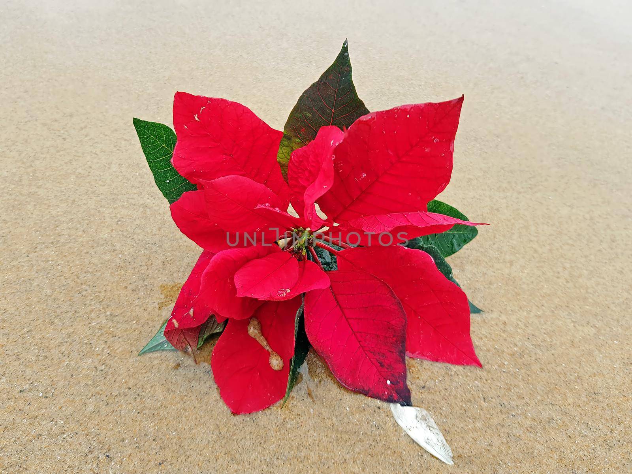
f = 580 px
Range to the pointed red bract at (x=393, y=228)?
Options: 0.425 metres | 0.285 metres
0.285 metres
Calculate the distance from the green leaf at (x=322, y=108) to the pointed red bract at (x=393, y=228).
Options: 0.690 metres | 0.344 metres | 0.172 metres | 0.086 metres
0.086 metres
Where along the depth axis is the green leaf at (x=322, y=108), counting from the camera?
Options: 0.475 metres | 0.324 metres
0.324 metres
